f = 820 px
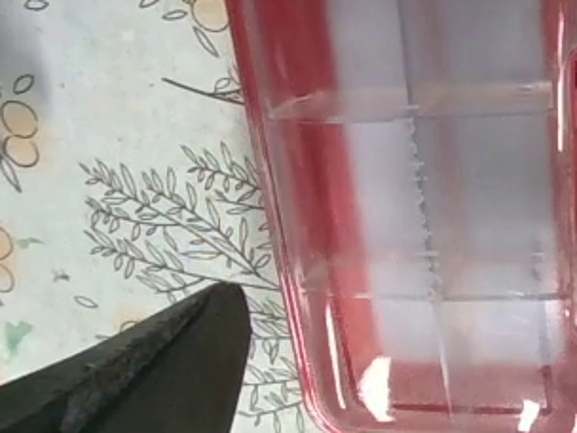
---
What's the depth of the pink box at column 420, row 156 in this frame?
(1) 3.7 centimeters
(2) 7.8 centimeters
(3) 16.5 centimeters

3

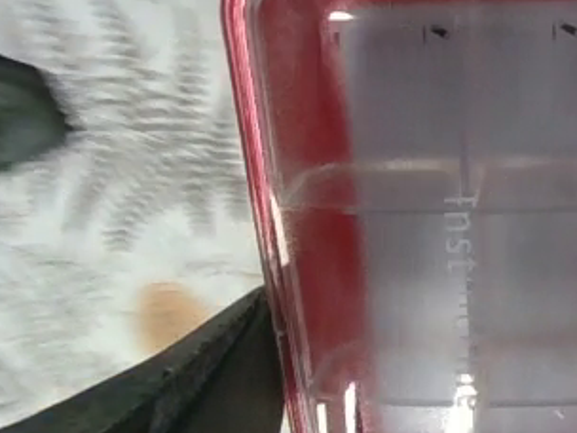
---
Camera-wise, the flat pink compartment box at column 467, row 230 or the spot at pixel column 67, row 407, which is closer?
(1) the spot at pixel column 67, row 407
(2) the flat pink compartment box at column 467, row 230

1

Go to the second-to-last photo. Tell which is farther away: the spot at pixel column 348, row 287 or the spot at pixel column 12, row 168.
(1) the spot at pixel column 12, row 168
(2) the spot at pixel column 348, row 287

1

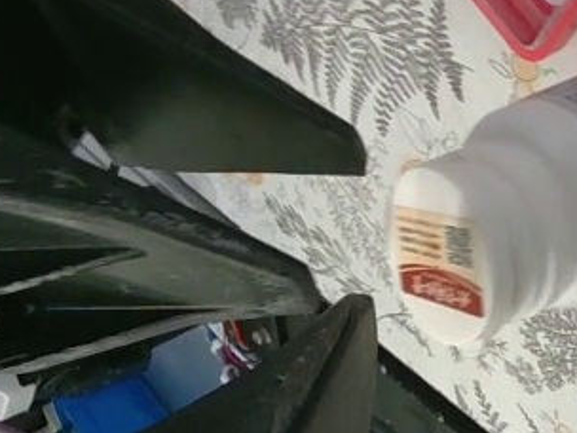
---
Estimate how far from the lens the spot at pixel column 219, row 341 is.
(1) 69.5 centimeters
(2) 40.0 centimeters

1

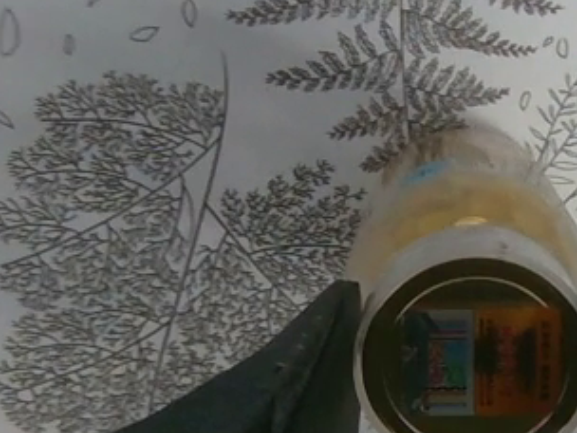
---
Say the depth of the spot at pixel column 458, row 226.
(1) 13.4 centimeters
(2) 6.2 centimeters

1

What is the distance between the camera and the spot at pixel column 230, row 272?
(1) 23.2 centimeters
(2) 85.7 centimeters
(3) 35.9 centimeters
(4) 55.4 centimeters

1

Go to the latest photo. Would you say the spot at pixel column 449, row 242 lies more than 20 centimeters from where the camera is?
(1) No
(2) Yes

1

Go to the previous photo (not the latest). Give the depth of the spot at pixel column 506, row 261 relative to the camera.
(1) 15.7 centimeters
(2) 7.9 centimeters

1

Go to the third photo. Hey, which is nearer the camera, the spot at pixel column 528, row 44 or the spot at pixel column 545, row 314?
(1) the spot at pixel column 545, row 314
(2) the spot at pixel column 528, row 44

2

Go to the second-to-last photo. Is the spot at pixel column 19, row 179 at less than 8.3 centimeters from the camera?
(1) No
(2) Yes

1

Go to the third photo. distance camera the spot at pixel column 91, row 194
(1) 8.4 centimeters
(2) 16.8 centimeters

2

